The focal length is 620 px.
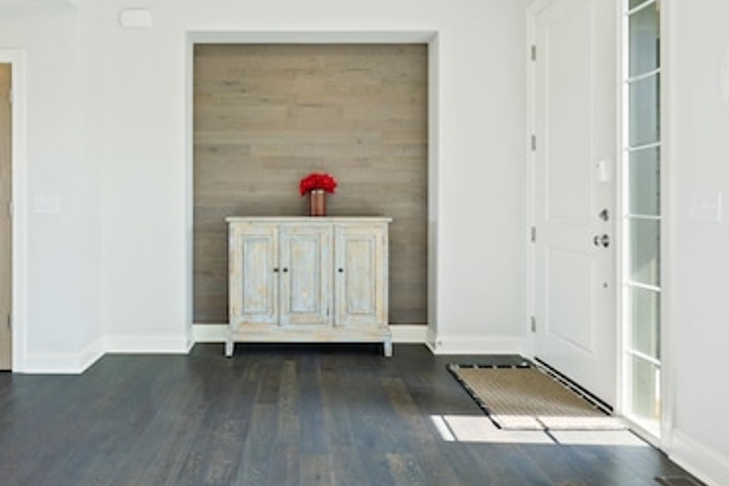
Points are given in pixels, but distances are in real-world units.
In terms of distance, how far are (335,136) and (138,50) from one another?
158cm

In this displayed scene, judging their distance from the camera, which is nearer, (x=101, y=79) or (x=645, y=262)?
(x=645, y=262)

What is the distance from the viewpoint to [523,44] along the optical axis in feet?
14.7

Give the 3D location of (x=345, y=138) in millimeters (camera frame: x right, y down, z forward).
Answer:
(-156, -811, 4769)

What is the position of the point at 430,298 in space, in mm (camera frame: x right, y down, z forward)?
(479, 406, 4822)

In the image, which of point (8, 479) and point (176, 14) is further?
point (176, 14)

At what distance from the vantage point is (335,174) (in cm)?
478

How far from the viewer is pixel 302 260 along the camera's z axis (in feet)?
14.3

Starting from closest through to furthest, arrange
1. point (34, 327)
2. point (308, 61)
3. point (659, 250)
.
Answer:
point (659, 250) → point (34, 327) → point (308, 61)

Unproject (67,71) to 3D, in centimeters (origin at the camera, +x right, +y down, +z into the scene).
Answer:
(-190, -110, 376)

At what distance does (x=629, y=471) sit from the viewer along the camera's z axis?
8.91ft

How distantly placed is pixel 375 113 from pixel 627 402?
2.62m

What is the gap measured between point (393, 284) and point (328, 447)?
2166mm

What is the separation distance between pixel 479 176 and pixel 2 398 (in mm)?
3356

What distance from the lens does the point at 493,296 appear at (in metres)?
4.61

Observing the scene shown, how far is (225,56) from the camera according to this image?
462 centimetres

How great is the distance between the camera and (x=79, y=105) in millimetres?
3807

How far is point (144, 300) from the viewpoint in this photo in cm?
436

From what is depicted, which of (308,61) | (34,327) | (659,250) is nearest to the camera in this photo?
(659,250)

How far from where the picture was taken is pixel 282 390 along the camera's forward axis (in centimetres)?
365

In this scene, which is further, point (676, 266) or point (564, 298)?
point (564, 298)

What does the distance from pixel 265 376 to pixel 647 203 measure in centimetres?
235

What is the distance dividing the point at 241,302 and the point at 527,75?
2.55 meters
